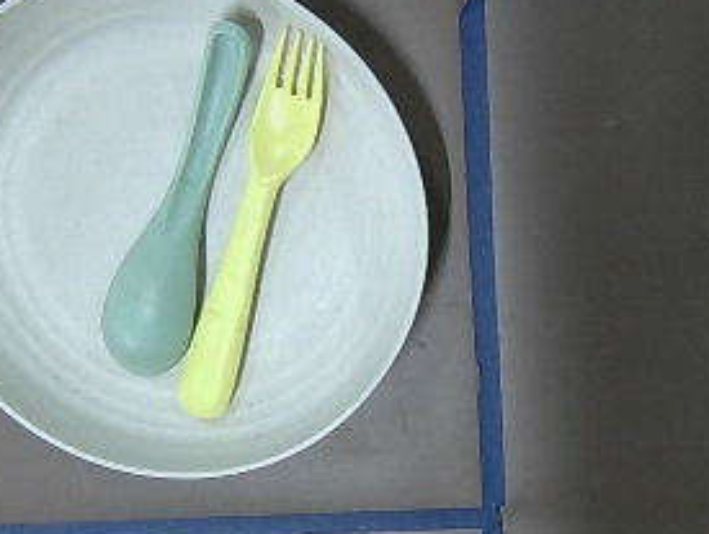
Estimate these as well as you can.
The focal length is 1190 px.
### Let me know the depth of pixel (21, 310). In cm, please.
50.9 centimeters.

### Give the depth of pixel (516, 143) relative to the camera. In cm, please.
47.0 centimeters.

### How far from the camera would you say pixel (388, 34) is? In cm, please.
46.7 centimeters.

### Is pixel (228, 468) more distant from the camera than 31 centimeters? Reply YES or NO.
YES.

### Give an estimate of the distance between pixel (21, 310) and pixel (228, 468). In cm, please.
10.7 centimeters.

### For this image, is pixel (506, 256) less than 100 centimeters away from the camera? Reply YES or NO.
YES.

